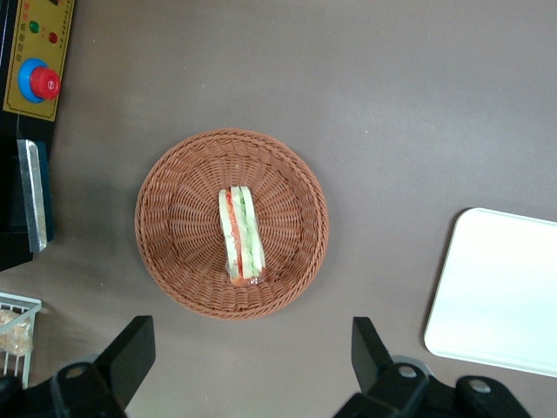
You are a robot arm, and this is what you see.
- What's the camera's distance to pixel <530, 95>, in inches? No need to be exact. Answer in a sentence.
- From the viewpoint of this photo, pixel <530, 95> is 21 inches away.
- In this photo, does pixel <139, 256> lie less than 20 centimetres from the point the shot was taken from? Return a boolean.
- false
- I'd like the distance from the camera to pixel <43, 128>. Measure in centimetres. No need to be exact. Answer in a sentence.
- Pixel <43, 128> appears at a camera distance of 51 centimetres.
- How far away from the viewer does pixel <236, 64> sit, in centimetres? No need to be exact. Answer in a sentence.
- Relative to the camera, pixel <236, 64> sits at a depth of 52 centimetres.
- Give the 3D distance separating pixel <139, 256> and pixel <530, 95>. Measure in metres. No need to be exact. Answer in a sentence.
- As the crow flies, pixel <139, 256> to pixel <530, 95> is 0.68 metres.
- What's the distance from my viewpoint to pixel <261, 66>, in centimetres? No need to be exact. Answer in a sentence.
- Relative to the camera, pixel <261, 66> sits at a depth of 52 centimetres.
